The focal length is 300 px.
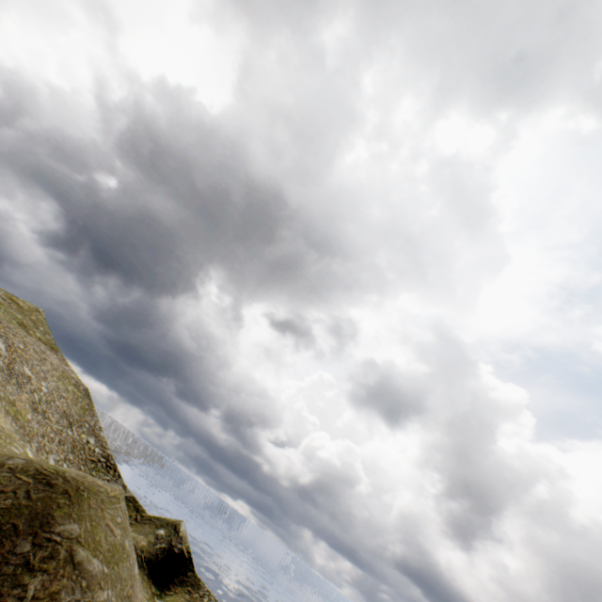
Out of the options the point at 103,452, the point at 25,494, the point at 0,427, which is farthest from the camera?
the point at 103,452

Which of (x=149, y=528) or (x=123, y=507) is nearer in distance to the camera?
(x=123, y=507)

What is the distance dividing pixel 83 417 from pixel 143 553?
23980mm

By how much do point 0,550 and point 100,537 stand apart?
5070 mm

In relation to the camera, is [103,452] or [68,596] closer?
[68,596]

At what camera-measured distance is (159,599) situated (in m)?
29.0

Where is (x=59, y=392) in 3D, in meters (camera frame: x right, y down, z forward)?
(-34.87, 13.25, 43.50)

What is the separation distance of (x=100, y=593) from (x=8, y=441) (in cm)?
1687

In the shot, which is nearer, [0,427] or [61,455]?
[0,427]

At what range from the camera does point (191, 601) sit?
1195 inches

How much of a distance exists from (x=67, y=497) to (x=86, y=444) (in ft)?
101

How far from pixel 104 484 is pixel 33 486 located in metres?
4.54

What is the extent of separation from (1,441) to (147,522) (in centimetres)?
2038

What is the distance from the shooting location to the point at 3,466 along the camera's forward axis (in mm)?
18109

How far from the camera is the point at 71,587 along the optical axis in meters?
14.4

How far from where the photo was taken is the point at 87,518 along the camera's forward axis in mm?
17734

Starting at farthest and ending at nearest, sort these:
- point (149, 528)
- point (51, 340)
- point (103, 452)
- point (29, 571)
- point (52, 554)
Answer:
point (51, 340), point (103, 452), point (149, 528), point (52, 554), point (29, 571)

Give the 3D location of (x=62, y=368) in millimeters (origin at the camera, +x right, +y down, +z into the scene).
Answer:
(-40946, 11549, 51688)

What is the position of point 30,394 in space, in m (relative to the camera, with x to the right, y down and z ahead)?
(-32.88, 11.38, 36.59)

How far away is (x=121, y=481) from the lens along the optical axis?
41.4m

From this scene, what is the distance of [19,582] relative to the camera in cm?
1326

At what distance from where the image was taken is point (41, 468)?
19.0 metres

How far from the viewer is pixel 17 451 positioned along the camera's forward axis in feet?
80.6
